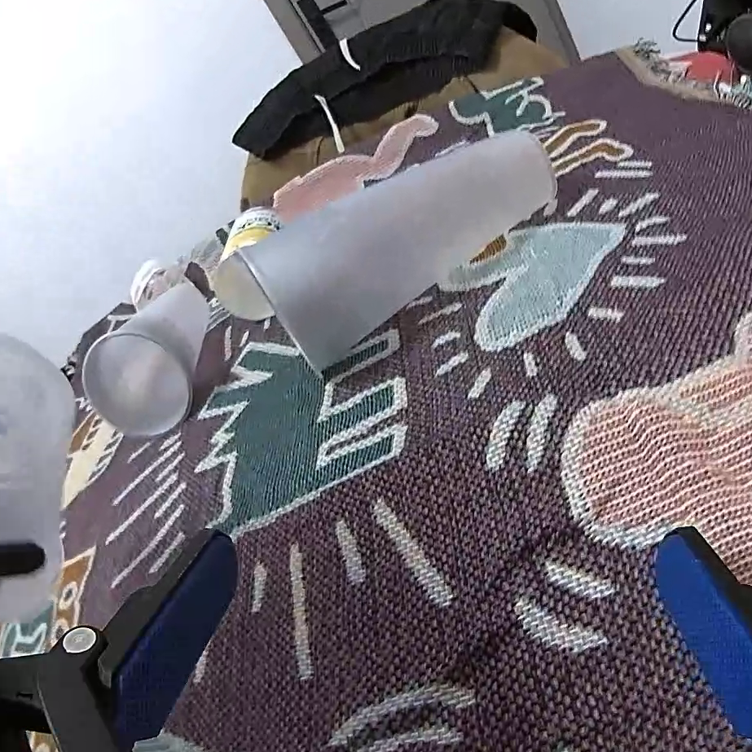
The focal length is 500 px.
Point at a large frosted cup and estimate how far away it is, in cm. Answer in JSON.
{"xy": [389, 252], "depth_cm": 25.5}
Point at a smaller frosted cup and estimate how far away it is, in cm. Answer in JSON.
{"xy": [143, 365], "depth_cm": 30.6}
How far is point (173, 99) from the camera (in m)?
1.375
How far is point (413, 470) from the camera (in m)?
0.199
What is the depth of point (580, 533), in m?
0.153
